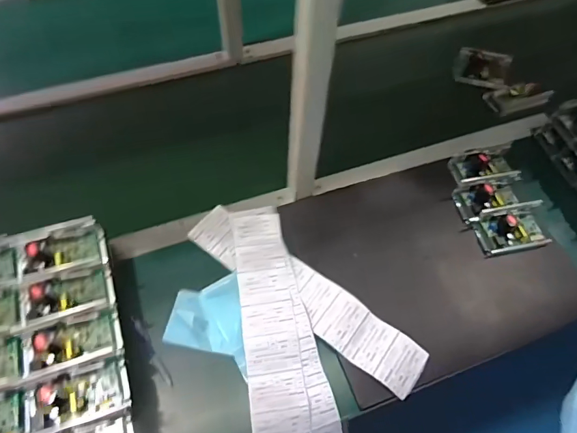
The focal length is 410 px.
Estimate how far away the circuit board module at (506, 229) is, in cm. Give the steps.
Opposite edges: (477, 241), (541, 227)
Real size ~ 13.0 cm
Size in the image = sqrt((541 - 477)**2 + (241 - 227)**2) = 66 px
Depth = focal length * real size / size in the image = 410 * 13.0 / 66 = 80.8 cm
